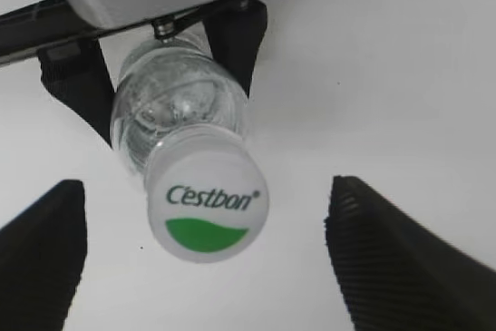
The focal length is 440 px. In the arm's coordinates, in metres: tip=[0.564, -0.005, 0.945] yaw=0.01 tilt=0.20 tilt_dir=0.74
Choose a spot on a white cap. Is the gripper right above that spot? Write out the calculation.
White cap: at (206, 205)
Going straight down, the gripper lands at: (211, 212)
Offset right in the picture ~ -0.003 m
Offset up in the picture ~ 0.007 m
Picture right, in the arm's axes = (cos(yaw), sin(yaw)) = (cos(0.01), sin(0.01)) = (1.000, 0.010)
Picture up, in the arm's axes = (-sin(yaw), cos(yaw)) = (-0.010, 1.000)
Move = offset right * picture right + offset up * picture up = -0.003 * (1.000, 0.010) + 0.007 * (-0.010, 1.000) = (-0.003, 0.007) m
Goal = tip + move = (0.564, -0.005) + (-0.003, 0.007) = (0.561, 0.002) m
Length of the move = sqrt((-0.003)**2 + 0.007**2) = 0.008 m
Lined up (within 0.02 m)? 0.008 < 0.02, so yes
